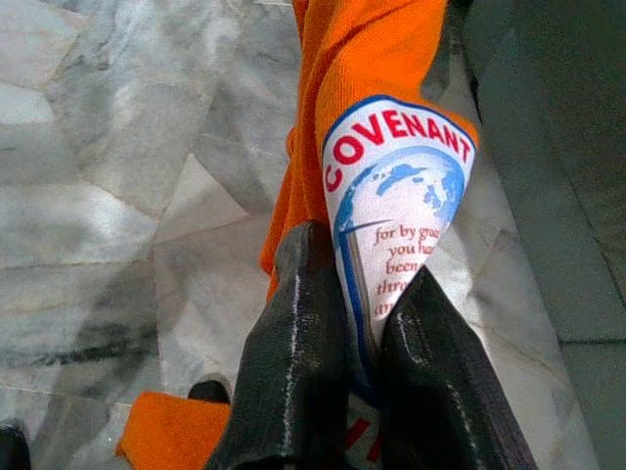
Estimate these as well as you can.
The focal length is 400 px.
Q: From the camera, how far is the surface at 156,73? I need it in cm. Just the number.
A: 81.6
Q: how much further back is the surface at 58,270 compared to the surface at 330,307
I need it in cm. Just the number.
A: 59.2
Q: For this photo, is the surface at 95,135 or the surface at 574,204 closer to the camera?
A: surface at 574,204
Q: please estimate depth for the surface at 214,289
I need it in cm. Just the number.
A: 67.8
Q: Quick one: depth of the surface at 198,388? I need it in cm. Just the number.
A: 61.0
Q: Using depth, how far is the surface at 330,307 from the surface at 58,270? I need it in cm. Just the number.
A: 72.9
